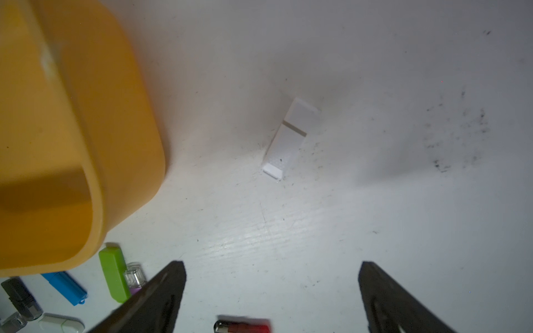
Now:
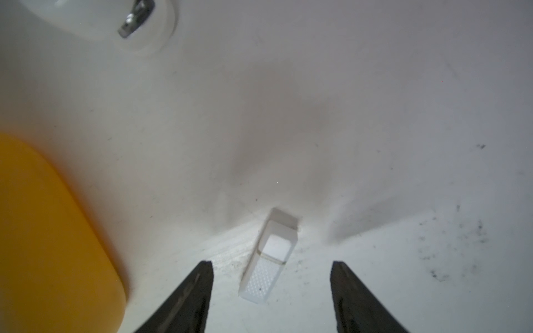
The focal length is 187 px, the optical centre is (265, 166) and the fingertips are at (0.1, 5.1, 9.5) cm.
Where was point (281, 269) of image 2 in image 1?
[301, 140]
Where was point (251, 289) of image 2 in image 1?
[273, 160]
